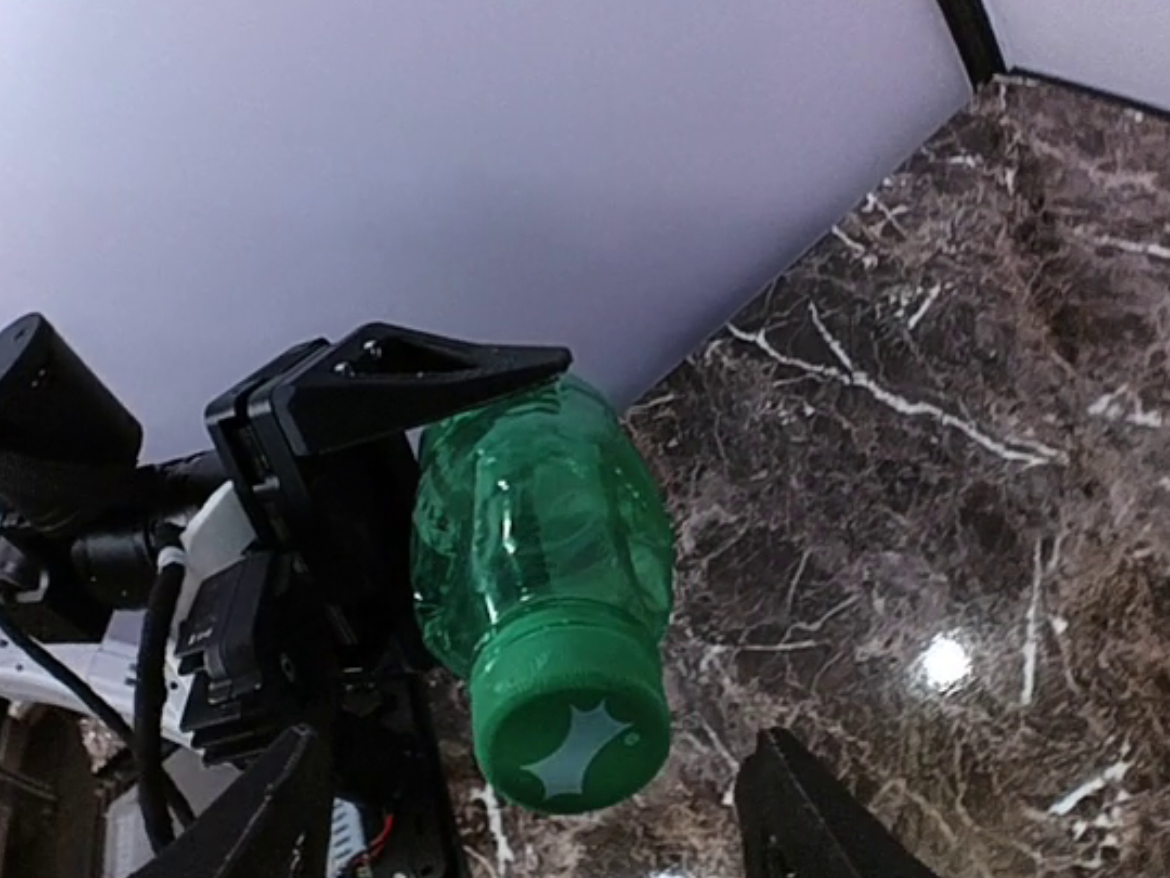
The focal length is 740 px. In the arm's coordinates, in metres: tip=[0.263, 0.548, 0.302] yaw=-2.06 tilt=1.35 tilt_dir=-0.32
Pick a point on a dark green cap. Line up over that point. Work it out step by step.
Dark green cap: pixel (573, 727)
Going straight down, the gripper lands at: (560, 778)
Offset right in the picture: about 0.004 m
Offset up in the picture: about 0.007 m
Picture right, in the arm's axes = (cos(yaw), sin(yaw)) = (cos(-2.06), sin(-2.06)) = (-0.470, -0.883)
Picture up, in the arm's axes = (-sin(yaw), cos(yaw)) = (0.883, -0.470)
Move = offset right * picture right + offset up * picture up = 0.004 * (-0.470, -0.883) + 0.007 * (0.883, -0.470) = (0.004, -0.007) m
Goal = tip + move = (0.263, 0.548) + (0.004, -0.007) = (0.267, 0.541) m
Distance to move = sqrt(0.004^2 + (-0.007)^2) = 0.008 m
Lined up already (within 0.02 m)? 0.008 < 0.02, so yes
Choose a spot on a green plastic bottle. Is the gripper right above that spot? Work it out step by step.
Green plastic bottle: pixel (540, 521)
Going straight down, the gripper lands at: (560, 778)
Offset right in the picture: about -0.003 m
Offset up in the picture: about 0.049 m
Picture right, in the arm's axes = (cos(yaw), sin(yaw)) = (cos(-2.06), sin(-2.06)) = (-0.470, -0.883)
Picture up, in the arm's axes = (-sin(yaw), cos(yaw)) = (0.883, -0.470)
Move = offset right * picture right + offset up * picture up = -0.003 * (-0.470, -0.883) + 0.049 * (0.883, -0.470) = (0.045, -0.020) m
Goal = tip + move = (0.263, 0.548) + (0.045, -0.020) = (0.308, 0.528) m
Distance to move = sqrt(0.045^2 + (-0.020)^2) = 0.049 m
Lined up (within 0.02 m)? 0.049 >= 0.02, so no
